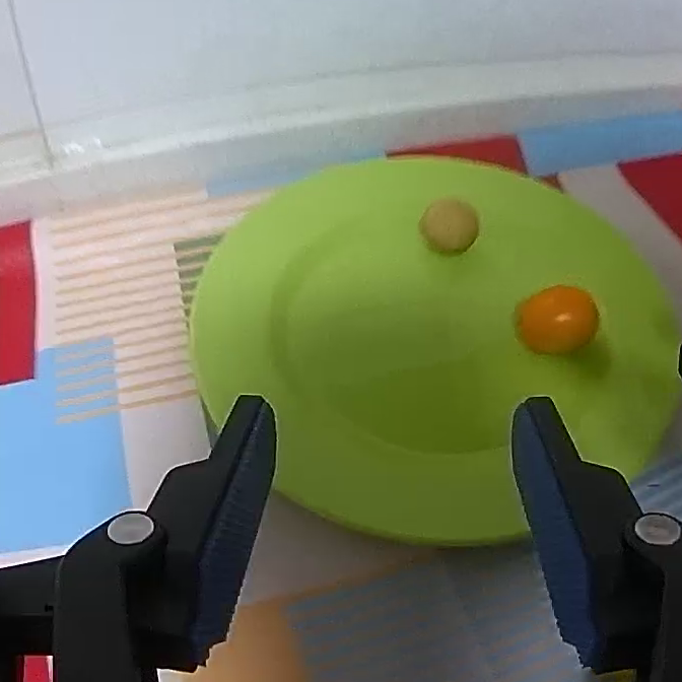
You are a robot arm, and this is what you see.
Could you check which is nearer to the camera, the small orange fruit seen at (557,319) or the small pale yellow-green fruit seen at (450,225)? Answer in JSON.
Answer:
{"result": "small orange fruit"}
Give me the width of the small orange fruit seen at (557,319), please. Answer in meters. Answer in JSON.
Answer:
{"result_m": 0.038}
Give me the range from the camera to the lime green plate. Answer in meters. Answer in JSON.
Answer:
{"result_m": 0.236}
